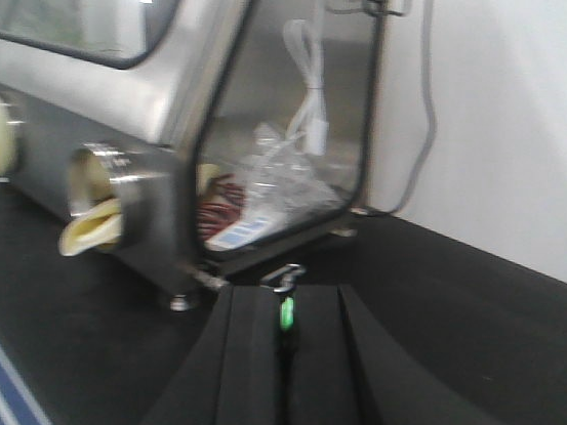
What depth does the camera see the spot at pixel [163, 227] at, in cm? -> It's about 63.9 cm away.
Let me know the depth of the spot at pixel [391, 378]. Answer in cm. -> It's roughly 8.1 cm from the lens.
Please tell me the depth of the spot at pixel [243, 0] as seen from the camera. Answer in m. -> Estimated at 0.587 m.
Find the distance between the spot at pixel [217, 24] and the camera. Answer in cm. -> 57.1 cm or so.
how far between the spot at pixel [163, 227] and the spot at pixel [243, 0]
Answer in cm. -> About 29.3 cm.
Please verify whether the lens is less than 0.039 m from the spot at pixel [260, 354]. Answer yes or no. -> No.
